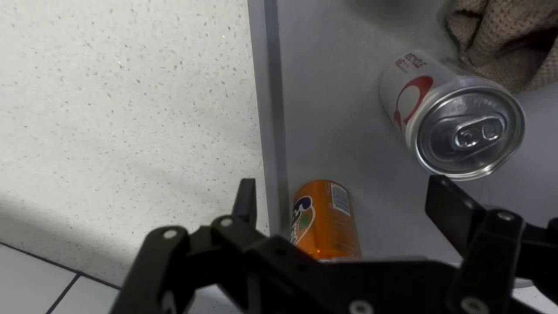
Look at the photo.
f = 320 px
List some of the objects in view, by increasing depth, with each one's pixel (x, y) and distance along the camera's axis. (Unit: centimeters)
silver soda can: [459, 124]; 16.5 cm
brown cloth: [513, 44]; 22.4 cm
orange soda can: [323, 225]; 24.9 cm
gray tray: [318, 63]; 25.8 cm

